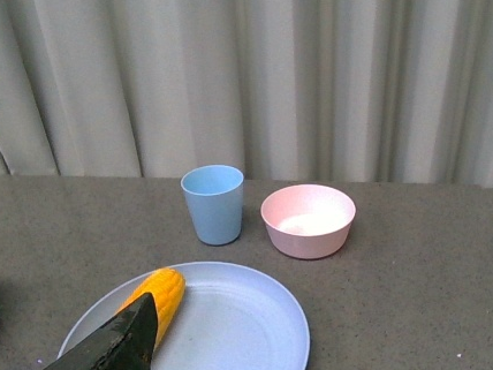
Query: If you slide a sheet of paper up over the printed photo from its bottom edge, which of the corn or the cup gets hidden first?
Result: the corn
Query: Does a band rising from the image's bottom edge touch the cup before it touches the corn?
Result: no
